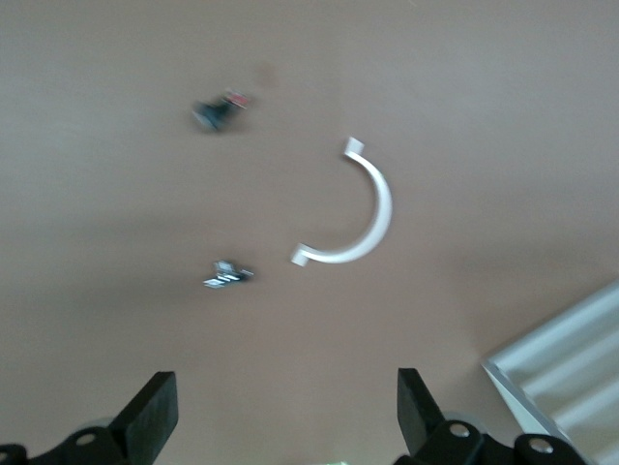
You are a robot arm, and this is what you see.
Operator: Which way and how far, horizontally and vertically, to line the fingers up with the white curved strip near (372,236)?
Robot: 96 mm to the right; 29 mm up
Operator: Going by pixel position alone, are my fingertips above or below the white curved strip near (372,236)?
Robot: below
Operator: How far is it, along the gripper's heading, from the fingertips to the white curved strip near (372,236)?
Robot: 381 mm
